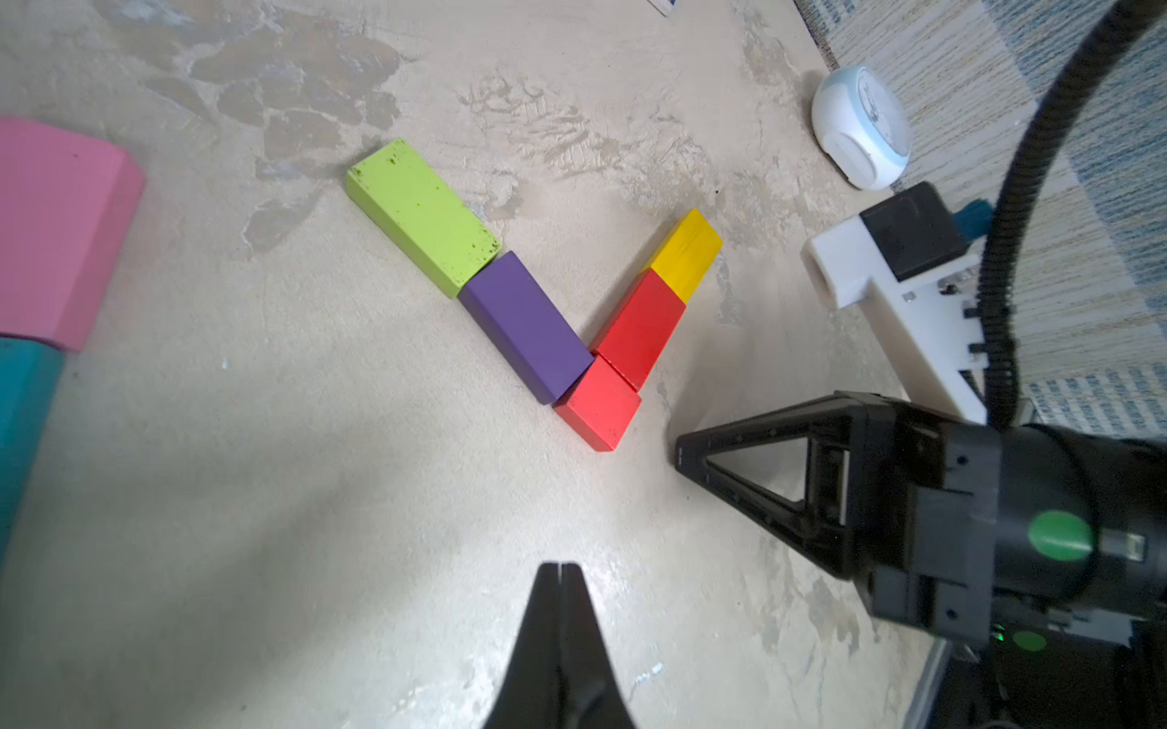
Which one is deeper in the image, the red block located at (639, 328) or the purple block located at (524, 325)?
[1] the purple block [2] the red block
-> [2]
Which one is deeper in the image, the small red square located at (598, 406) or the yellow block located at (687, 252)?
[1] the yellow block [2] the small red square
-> [1]
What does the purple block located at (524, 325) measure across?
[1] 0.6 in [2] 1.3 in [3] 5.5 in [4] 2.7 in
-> [2]
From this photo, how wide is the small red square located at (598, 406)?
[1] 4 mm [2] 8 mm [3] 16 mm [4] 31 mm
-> [4]
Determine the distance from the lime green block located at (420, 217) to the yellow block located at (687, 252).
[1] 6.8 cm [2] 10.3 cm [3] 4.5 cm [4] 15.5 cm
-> [4]
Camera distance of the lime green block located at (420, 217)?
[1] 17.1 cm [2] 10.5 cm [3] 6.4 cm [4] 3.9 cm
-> [1]
